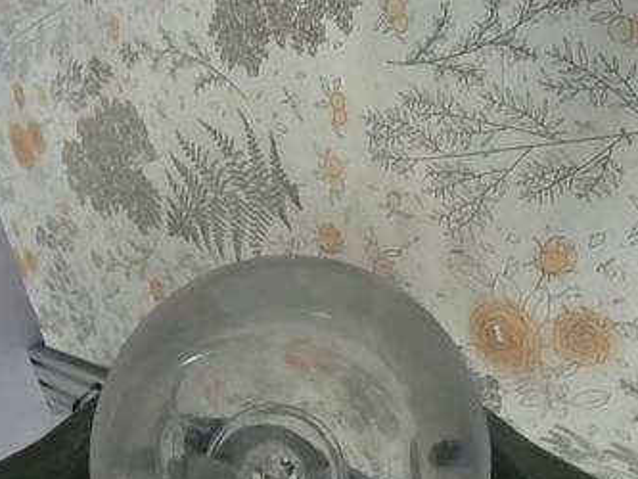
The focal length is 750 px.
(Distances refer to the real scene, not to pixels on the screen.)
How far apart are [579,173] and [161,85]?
0.957ft

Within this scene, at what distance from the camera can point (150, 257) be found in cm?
59.6

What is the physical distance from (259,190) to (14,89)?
1.052ft

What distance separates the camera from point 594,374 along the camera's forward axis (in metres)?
0.341

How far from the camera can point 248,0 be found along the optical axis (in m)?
0.417

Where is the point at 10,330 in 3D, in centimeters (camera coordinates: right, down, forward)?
(-37.1, 11.0, 88.1)

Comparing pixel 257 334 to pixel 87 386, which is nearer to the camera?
pixel 257 334

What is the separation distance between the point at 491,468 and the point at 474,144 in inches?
10.29

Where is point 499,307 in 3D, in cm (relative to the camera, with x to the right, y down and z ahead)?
(8.7, 3.4, 36.7)

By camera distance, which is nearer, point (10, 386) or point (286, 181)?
point (286, 181)

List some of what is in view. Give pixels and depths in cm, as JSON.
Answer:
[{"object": "bowl", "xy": [286, 462], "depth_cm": 11.1}]

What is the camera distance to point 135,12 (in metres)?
0.495

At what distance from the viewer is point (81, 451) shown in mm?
101

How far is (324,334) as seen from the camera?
11.0cm

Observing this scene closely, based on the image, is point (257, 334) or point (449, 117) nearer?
point (257, 334)

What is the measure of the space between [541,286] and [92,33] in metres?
0.368

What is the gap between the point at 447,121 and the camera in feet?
1.156

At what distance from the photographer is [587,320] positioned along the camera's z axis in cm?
33.4
